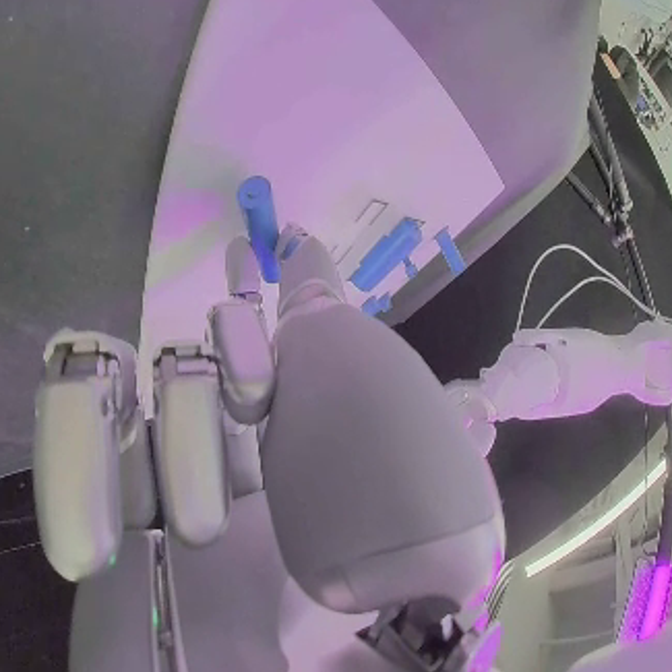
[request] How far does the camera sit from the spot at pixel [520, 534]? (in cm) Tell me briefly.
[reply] 96.2 cm, roughly.
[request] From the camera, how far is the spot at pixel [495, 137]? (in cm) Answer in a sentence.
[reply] Its depth is about 19.8 cm.
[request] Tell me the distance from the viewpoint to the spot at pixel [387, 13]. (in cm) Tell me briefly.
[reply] Around 7.8 cm.
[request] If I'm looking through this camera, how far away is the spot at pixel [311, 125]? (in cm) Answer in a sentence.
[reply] It's about 10.5 cm away.
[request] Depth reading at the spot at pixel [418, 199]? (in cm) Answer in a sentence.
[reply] The spot at pixel [418, 199] sits about 21.5 cm away.
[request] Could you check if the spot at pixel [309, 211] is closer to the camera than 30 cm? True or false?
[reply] true
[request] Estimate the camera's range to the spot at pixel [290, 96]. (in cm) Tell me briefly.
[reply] 8.8 cm, roughly.
